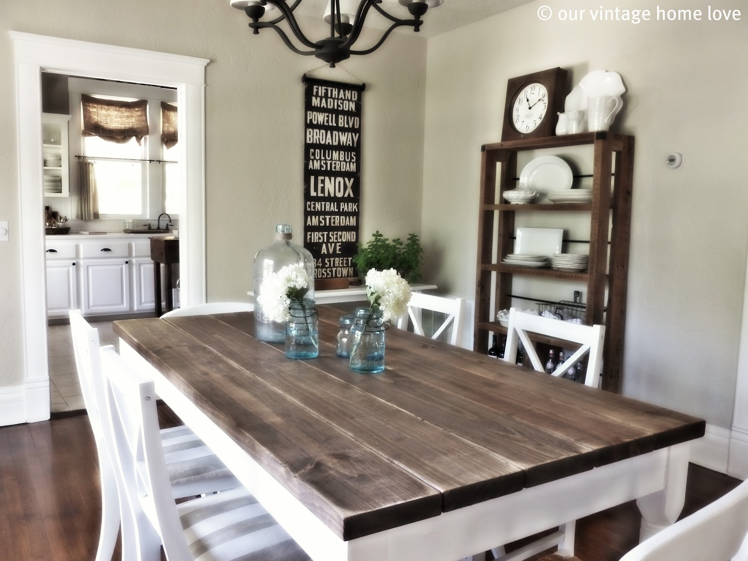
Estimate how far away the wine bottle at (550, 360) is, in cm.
345.9
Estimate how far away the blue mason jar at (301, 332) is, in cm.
186.7
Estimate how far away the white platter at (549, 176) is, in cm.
360.0
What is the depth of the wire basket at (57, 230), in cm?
628.5
